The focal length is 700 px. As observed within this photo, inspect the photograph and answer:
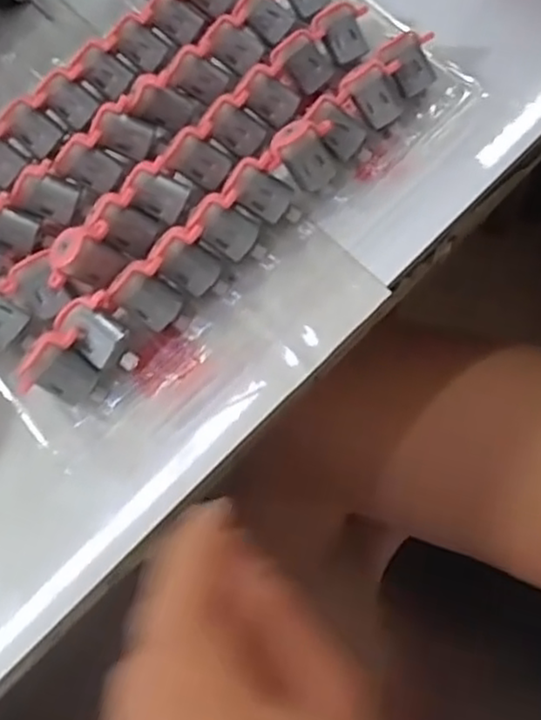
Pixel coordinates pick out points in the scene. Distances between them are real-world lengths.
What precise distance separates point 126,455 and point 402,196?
0.533ft

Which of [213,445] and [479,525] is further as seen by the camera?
[479,525]

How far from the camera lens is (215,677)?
210mm

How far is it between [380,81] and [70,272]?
0.16 metres

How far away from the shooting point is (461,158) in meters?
0.31

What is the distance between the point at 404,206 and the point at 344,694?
19.0 centimetres

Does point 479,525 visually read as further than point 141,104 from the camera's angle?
Yes

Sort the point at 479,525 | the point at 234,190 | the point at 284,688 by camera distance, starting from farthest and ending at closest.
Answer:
1. the point at 479,525
2. the point at 234,190
3. the point at 284,688

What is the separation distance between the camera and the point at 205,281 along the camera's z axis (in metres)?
0.29

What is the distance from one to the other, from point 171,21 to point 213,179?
90 millimetres

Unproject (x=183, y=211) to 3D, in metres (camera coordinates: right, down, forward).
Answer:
(-0.039, -0.066, 0.306)

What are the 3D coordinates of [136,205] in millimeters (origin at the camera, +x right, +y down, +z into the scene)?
(-59, -68, 301)

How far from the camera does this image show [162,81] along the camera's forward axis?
307mm

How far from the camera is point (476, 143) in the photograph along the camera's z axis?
0.31m

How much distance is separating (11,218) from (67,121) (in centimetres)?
6.0

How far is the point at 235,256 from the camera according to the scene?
29.9 centimetres

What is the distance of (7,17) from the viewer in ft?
1.21

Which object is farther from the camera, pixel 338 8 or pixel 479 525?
pixel 479 525

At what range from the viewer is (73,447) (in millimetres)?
297

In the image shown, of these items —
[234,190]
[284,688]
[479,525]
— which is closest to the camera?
[284,688]

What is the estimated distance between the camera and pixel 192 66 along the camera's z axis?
310 mm

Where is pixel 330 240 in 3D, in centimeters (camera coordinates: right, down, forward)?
(2.7, -5.3, 30.4)
